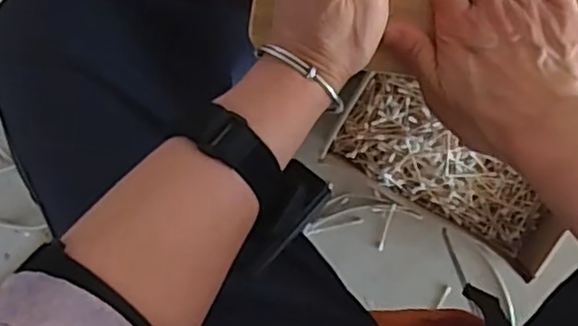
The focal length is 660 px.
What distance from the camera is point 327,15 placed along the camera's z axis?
337mm

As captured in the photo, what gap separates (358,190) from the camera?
92.5cm

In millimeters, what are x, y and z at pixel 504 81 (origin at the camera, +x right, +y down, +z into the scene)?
(118, -45, 358)

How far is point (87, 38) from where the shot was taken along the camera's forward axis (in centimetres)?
51.4

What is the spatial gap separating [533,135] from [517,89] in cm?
2.8

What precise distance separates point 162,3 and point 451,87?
28.9cm

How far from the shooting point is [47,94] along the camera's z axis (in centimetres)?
49.8

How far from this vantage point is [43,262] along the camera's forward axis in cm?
29.1

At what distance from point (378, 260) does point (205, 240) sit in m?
0.648

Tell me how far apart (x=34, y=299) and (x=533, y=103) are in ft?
0.852

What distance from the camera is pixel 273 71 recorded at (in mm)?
362

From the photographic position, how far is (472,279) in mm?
919

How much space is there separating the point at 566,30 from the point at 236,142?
0.195m

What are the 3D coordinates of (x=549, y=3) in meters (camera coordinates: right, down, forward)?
(0.150, -0.092, 0.369)

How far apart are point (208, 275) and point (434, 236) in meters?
0.632

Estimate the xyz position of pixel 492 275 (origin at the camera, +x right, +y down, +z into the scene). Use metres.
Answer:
(0.277, 0.151, 0.913)

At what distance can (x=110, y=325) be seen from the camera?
280mm

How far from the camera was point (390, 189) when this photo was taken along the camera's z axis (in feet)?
2.879
